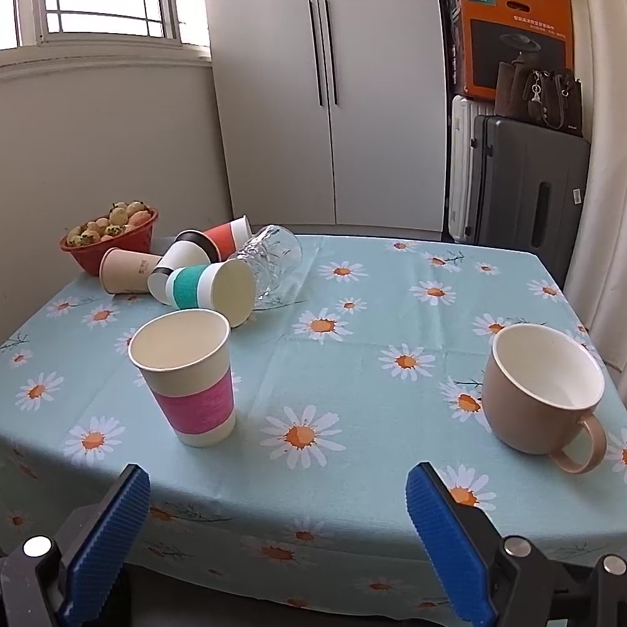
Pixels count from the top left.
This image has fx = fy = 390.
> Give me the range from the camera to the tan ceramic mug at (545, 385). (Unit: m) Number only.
0.278
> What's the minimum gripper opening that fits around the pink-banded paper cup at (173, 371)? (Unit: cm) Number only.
6.2
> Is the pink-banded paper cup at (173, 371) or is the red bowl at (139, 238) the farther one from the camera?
red bowl
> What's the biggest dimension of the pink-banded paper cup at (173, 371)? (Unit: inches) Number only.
4.2
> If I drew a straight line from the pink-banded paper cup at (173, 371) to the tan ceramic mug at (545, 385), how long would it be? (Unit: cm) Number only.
30.6
